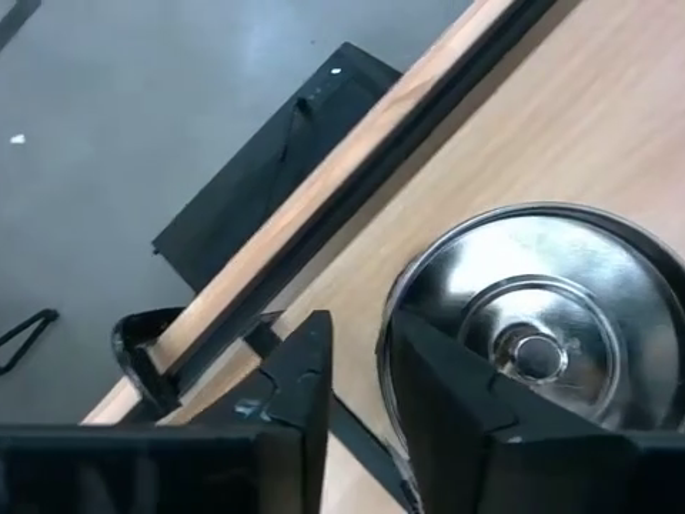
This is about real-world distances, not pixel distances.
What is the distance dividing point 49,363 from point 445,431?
63.24 inches

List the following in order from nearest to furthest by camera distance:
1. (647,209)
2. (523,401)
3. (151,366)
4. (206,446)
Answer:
(206,446) → (523,401) → (647,209) → (151,366)

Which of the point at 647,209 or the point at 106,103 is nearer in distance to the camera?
the point at 647,209

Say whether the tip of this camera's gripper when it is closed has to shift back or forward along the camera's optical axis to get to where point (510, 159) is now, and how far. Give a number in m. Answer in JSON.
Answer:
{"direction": "forward", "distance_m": 0.084}

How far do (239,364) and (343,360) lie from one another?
0.177m

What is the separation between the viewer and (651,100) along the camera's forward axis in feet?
0.620

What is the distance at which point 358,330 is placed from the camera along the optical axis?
19.9cm

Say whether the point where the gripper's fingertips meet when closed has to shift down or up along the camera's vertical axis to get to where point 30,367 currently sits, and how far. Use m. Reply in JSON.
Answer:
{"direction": "down", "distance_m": 0.321}

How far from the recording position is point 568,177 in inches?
7.50

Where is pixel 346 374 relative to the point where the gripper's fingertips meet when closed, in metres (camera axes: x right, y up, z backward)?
(-0.003, -0.031, -0.090)

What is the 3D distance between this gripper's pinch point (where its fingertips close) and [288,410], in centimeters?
4.9

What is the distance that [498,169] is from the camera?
0.194 meters

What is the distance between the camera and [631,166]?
18.8 centimetres

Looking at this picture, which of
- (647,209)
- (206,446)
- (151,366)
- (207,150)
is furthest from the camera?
(207,150)

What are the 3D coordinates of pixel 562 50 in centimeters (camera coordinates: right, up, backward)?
(9.0, 8.4, -19.3)

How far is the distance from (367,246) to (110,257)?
4.315 feet

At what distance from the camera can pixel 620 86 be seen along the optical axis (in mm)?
190

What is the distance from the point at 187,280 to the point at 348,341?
0.631m

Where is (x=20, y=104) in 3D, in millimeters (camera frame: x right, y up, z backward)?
(-978, 462, -1350)

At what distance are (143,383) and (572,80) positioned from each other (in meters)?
0.326

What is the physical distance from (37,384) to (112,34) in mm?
1074

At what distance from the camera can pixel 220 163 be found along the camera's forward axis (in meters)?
1.270

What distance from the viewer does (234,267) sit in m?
0.353

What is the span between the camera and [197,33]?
4.184ft

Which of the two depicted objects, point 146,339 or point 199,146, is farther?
point 199,146

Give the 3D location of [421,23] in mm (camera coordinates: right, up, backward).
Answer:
(202, 598, -1197)
